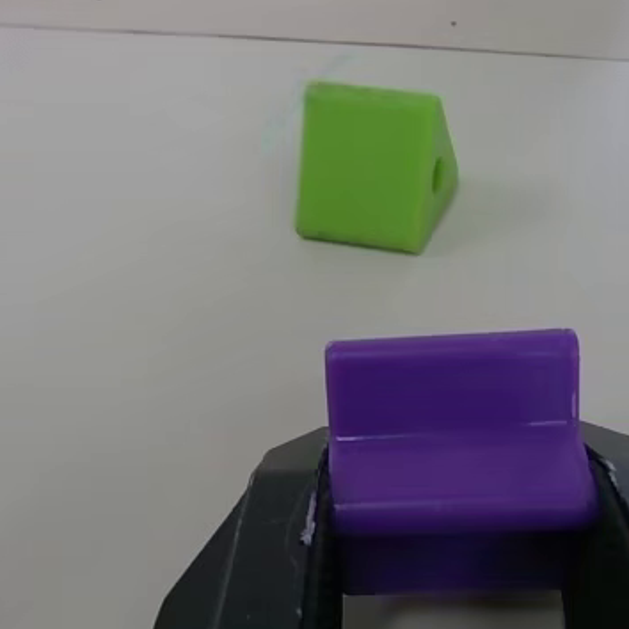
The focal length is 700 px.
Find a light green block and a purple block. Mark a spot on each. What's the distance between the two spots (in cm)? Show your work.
Light green block: at (370, 189), depth ≈ 14.2 cm
Purple block: at (455, 445), depth ≈ 8.1 cm
Difference across the image ≈ 4.9 cm
Depth difference = 14.2 − 8.1 = 6.1 cm
Total distance = √(difference across the image² + depth difference²) = √(4.9² + 6.1²) = 7.8 cm
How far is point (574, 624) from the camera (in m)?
0.081
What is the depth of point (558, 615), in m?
0.091
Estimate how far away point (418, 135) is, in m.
0.136
